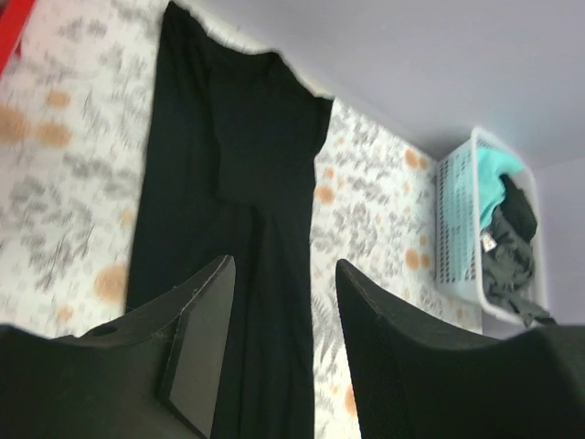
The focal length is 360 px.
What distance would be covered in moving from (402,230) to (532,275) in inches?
12.32

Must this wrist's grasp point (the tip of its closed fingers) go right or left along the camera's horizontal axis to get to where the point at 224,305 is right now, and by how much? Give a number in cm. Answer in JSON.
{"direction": "left", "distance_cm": 2.1}

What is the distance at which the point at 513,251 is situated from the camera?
699 millimetres

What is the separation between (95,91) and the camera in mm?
380

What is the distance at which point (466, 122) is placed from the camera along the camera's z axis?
0.66m

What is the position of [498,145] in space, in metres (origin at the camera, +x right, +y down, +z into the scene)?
(0.424, -0.153, 0.706)

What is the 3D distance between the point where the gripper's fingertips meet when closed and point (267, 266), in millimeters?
298

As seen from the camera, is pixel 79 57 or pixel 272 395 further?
pixel 272 395

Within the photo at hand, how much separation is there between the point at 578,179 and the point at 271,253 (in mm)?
692

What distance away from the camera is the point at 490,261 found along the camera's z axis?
0.66 metres

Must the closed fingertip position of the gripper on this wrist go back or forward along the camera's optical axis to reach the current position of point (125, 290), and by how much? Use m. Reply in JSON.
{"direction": "forward", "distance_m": 0.213}

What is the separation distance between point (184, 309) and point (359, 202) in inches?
20.91

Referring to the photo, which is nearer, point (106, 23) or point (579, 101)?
point (106, 23)

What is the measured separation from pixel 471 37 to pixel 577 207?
1.530 feet

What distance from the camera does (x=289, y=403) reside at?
1.443 ft

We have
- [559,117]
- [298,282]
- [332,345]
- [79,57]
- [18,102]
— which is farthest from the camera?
[559,117]

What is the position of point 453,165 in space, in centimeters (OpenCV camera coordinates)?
(33.0, -11.3, 69.8)

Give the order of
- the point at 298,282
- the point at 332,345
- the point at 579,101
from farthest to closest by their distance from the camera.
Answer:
1. the point at 579,101
2. the point at 332,345
3. the point at 298,282

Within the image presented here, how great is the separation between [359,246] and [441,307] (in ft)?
0.79

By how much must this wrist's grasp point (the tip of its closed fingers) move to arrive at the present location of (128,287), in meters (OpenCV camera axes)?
(-0.158, 0.048, 0.213)

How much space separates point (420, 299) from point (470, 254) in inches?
4.59

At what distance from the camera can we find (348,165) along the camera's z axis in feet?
1.96

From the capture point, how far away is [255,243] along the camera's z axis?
1.459 feet

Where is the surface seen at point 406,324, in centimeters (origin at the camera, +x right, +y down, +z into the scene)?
(2.7, 2.3, 8.0)

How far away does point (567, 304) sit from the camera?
2.245ft

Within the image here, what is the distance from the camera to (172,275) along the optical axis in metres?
0.39

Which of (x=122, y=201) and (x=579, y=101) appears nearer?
(x=122, y=201)
